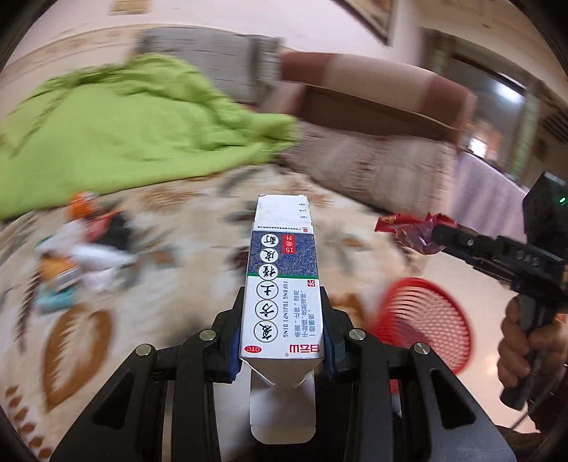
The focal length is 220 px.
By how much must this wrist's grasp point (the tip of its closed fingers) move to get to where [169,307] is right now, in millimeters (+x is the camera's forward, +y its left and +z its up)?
(106, 141, -53)

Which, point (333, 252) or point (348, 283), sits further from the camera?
point (333, 252)

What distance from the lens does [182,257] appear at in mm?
313

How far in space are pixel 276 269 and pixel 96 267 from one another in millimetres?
290

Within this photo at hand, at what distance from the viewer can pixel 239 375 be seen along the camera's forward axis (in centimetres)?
19.6

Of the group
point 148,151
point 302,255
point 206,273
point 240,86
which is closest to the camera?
point 302,255

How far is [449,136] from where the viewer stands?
50.5 cm

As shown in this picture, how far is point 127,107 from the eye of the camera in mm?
471

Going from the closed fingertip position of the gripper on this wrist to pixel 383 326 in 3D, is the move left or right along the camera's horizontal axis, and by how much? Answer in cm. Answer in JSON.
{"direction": "right", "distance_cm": 14.6}

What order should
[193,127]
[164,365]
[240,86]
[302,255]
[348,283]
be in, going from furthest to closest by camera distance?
1. [240,86]
2. [193,127]
3. [348,283]
4. [302,255]
5. [164,365]

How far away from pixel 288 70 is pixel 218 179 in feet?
2.496

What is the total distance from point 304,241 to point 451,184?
65.4 cm

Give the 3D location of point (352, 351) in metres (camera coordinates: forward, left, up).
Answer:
(0.072, -0.027, -0.044)

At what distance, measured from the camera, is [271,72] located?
79.0cm

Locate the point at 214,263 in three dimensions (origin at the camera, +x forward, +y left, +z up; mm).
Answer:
(317, 103, -40)

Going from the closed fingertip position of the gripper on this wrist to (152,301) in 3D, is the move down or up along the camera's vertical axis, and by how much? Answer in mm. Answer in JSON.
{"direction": "down", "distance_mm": 49}

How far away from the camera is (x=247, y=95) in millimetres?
855

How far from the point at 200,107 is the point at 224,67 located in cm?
27.1

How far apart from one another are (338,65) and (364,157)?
47.0cm

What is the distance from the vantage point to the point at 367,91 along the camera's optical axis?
65.4cm

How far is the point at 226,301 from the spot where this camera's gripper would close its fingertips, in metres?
0.160

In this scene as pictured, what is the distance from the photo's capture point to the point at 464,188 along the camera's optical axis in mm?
1290

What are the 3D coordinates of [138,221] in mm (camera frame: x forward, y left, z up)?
(362, 282, 29)

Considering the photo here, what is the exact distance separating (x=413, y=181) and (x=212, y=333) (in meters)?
0.624

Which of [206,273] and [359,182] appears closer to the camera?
[206,273]

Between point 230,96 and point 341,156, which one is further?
point 230,96

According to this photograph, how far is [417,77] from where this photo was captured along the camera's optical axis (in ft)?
1.657
